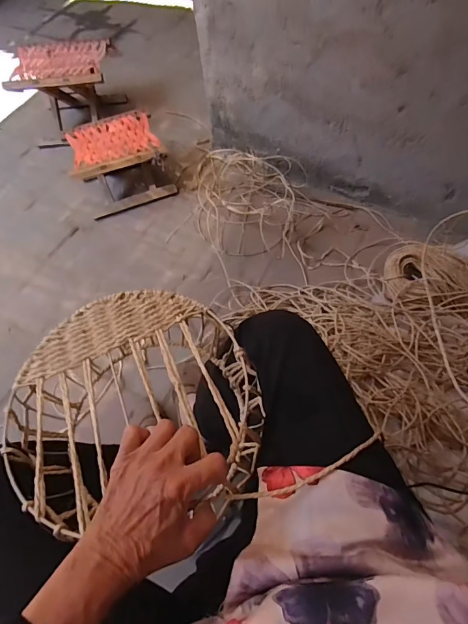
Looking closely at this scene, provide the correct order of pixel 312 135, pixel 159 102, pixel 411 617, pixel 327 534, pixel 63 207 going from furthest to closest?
pixel 159 102 → pixel 63 207 → pixel 312 135 → pixel 327 534 → pixel 411 617

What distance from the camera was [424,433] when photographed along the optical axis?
819mm

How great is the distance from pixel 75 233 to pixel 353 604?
4.068 feet

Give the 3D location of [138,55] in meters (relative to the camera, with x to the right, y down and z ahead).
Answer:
(-0.454, -1.218, 1.839)

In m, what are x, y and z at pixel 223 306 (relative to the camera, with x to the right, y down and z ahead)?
(-0.027, -0.015, 1.015)

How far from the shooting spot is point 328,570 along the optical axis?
0.324 metres

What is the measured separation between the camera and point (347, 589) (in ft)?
0.822

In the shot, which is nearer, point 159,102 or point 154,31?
point 159,102

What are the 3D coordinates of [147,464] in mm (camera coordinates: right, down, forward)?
(-76, 135, 343)

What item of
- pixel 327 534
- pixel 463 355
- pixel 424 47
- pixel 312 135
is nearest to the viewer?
pixel 327 534

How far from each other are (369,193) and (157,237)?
0.682m

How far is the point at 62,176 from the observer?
1.356m

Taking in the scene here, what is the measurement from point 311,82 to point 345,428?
0.928 m

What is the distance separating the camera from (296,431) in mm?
468

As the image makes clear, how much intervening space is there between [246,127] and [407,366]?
87.3 centimetres

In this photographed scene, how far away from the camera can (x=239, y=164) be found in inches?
52.48

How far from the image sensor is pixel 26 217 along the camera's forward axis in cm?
127.8

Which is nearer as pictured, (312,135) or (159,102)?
(312,135)

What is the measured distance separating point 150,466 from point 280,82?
1070 mm

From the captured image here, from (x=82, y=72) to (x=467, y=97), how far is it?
1.132 meters

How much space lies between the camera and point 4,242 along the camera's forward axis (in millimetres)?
1232

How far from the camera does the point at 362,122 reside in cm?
104.1

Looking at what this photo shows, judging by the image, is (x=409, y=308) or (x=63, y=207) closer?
(x=409, y=308)
